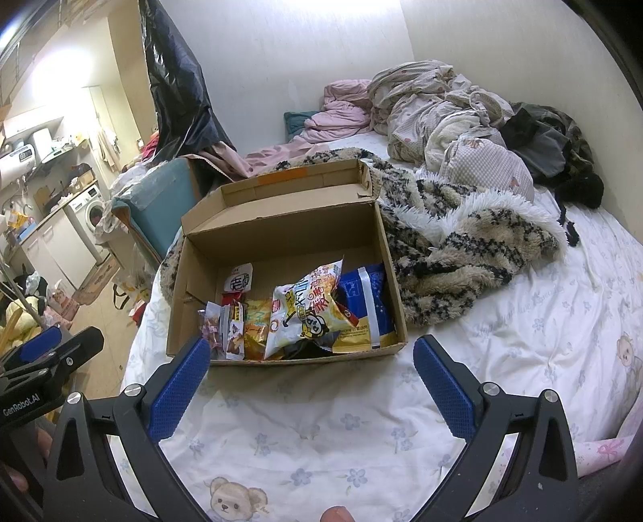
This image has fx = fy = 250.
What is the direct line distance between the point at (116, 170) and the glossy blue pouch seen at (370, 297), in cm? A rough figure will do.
around 342cm

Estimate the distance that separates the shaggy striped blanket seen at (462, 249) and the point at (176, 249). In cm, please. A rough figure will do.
around 52cm

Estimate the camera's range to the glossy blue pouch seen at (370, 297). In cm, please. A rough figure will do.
around 26cm

